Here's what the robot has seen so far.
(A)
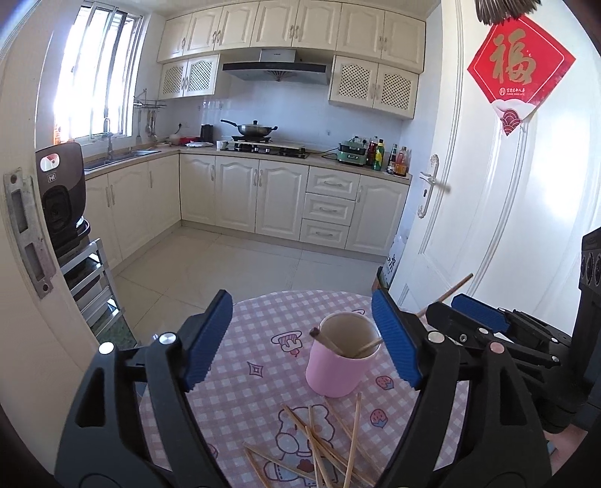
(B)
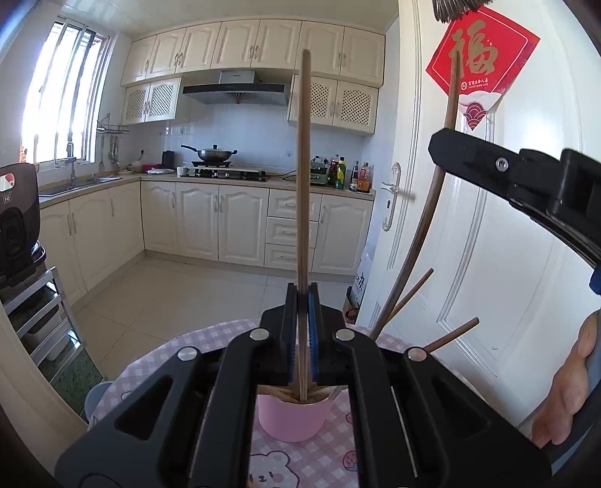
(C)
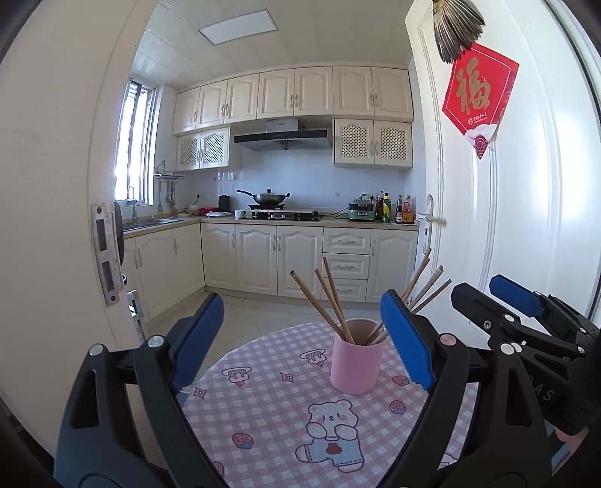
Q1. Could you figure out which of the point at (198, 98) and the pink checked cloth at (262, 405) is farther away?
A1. the point at (198, 98)

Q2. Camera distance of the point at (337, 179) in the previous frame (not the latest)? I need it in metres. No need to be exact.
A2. about 1.85 m

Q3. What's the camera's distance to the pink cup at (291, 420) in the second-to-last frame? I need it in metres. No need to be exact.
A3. about 0.16 m

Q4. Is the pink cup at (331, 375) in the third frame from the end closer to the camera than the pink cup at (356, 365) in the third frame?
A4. yes

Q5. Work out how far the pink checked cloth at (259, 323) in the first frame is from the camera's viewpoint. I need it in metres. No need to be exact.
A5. about 0.38 m

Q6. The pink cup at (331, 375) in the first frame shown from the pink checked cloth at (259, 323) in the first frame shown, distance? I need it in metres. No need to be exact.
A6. about 0.18 m

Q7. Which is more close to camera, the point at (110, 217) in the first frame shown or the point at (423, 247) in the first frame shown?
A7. the point at (423, 247) in the first frame shown

